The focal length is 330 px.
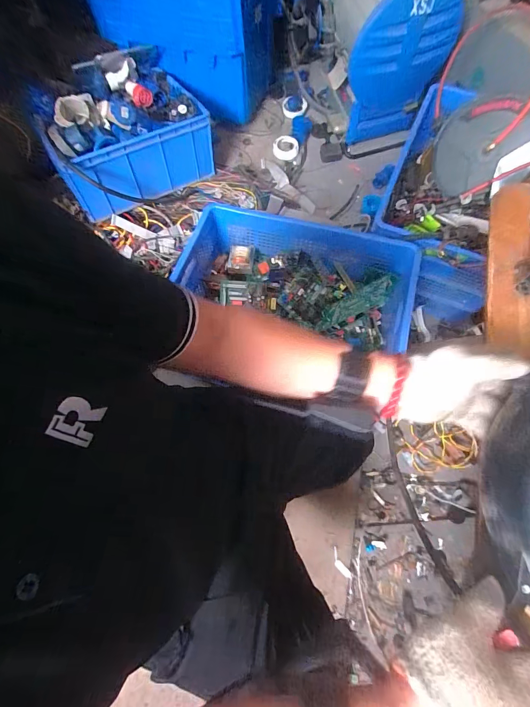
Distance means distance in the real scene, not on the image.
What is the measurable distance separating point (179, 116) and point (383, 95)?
760mm

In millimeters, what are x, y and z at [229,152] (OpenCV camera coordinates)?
(-149, -842, 1392)

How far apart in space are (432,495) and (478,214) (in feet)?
2.949

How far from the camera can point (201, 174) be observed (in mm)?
1234

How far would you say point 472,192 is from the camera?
1.040 meters

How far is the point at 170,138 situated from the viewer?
3.578ft

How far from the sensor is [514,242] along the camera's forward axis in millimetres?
479

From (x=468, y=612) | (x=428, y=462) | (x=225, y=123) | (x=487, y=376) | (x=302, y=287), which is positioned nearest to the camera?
(x=468, y=612)

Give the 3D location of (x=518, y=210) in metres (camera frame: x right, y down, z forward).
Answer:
(0.365, -0.205, 0.480)

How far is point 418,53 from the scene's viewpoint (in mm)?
1118

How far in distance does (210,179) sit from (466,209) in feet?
2.942

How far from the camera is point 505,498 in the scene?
0.309m

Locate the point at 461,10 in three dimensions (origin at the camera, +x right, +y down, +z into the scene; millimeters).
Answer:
(615, -1071, 1041)

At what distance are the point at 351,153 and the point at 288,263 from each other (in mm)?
820

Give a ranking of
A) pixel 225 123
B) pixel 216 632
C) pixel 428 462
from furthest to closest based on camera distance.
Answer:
pixel 225 123, pixel 428 462, pixel 216 632

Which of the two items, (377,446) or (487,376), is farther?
(377,446)

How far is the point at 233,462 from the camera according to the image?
49.5 cm

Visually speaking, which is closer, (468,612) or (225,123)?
(468,612)

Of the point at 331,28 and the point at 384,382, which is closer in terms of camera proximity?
the point at 384,382

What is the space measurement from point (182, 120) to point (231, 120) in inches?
16.98

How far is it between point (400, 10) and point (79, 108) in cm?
99.3

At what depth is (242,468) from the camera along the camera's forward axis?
0.500m

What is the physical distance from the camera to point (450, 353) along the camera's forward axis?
0.343 metres
